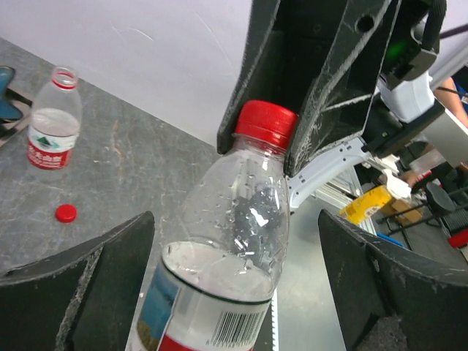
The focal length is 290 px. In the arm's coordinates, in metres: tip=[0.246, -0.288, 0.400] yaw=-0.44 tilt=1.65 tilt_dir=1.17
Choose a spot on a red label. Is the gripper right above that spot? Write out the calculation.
Red label: pixel (44, 160)
Where the gripper would land: (235, 212)
Offset right in the picture ≈ -0.180 m
Offset up in the picture ≈ 0.251 m
Picture right, in the arm's axes = (cos(yaw), sin(yaw)) = (cos(-0.44), sin(-0.44)) = (0.905, -0.426)
Picture up, in the arm's axes = (-sin(yaw), cos(yaw)) = (0.426, 0.905)
Move = offset right × picture right + offset up × picture up = -0.180 × (0.905, -0.426) + 0.251 × (0.426, 0.905) = (-0.056, 0.304) m
Target = tip + move = (0.246, -0.288) + (-0.056, 0.304) = (0.190, 0.016) m
Length of the move = √((-0.056)² + 0.304²) = 0.309 m
Lined up (within 0.02 m)? 0.309 ≥ 0.02, so no
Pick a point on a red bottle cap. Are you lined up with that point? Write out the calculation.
Red bottle cap: pixel (66, 213)
Where the gripper would land: (235, 212)
Offset right in the picture ≈ -0.123 m
Offset up in the picture ≈ 0.202 m
Picture right, in the arm's axes = (cos(yaw), sin(yaw)) = (cos(-0.44), sin(-0.44)) = (0.905, -0.426)
Picture up, in the arm's axes = (-sin(yaw), cos(yaw)) = (0.426, 0.905)
Move = offset right × picture right + offset up × picture up = -0.123 × (0.905, -0.426) + 0.202 × (0.426, 0.905) = (-0.025, 0.235) m
Target = tip + move = (0.246, -0.288) + (-0.025, 0.235) = (0.221, -0.053) m
Length of the move = √((-0.025)² + 0.235²) = 0.236 m
Lined up (within 0.02 m)? 0.236 ≥ 0.02, so no
